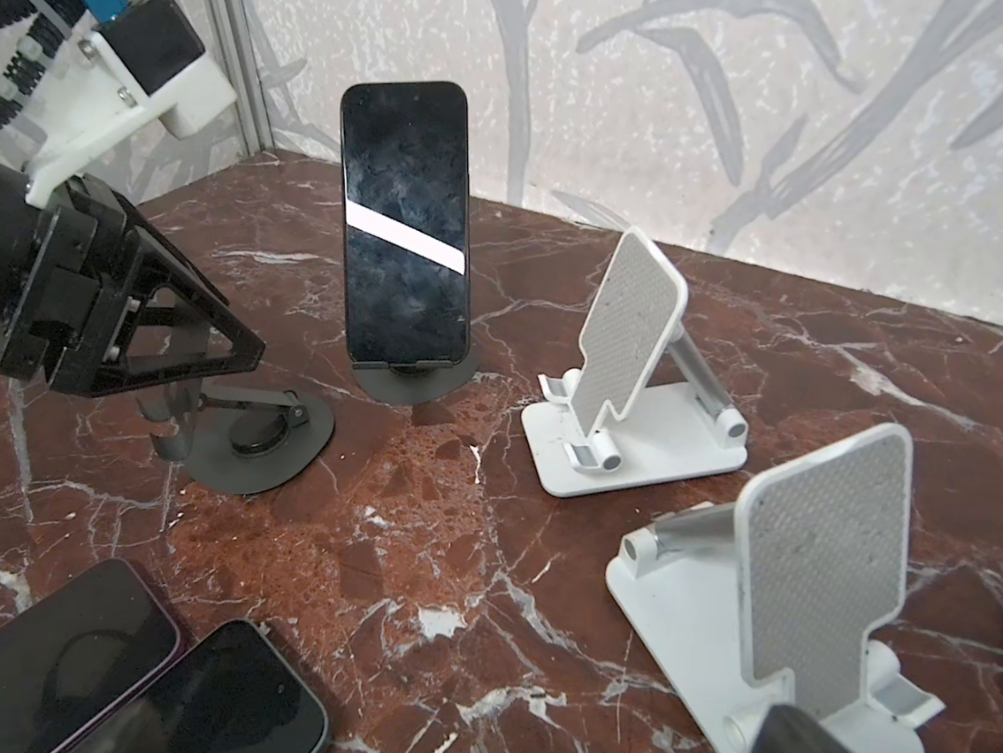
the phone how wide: Around 0.071 m across.
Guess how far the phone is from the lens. It's roughly 0.338 m from the lens.
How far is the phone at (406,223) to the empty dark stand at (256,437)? That's roughly 0.144 m.
